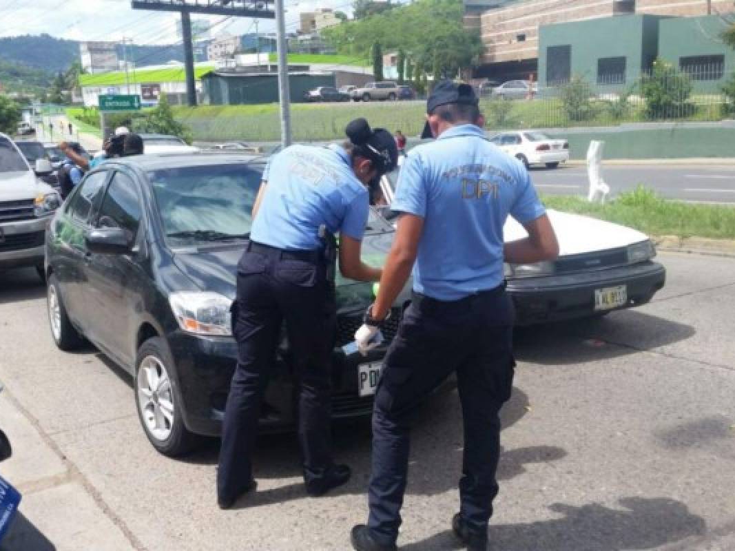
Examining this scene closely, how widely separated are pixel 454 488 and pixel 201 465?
1423mm

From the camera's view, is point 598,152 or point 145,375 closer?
point 145,375

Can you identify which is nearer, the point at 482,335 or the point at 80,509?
the point at 482,335

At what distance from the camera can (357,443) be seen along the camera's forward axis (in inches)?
201

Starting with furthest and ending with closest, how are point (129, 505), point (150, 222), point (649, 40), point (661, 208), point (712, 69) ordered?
point (649, 40) > point (712, 69) > point (661, 208) > point (150, 222) > point (129, 505)

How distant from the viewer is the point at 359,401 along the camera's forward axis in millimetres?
4697

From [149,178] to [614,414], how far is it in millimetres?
3333

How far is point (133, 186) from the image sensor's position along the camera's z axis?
19.2 feet

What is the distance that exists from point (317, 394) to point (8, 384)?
3295 mm

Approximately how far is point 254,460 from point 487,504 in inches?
66.3

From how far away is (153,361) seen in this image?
496 cm

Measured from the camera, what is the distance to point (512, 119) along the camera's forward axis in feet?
130

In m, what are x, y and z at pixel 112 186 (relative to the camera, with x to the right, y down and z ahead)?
(-1.80, -0.63, 6.21)

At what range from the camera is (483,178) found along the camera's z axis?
350 cm

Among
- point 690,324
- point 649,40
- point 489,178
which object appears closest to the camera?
point 489,178

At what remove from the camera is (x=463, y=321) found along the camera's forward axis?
351cm

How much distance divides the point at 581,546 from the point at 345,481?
1.27m

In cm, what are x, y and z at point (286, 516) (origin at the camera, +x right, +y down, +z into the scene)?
(-39, 116, 422)

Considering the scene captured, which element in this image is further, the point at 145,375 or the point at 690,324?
the point at 690,324

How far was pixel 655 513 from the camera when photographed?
13.4 feet

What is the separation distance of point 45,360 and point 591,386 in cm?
428

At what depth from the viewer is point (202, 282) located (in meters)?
4.84

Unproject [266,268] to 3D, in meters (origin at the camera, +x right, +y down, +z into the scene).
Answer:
(-0.47, -0.03, 4.08)
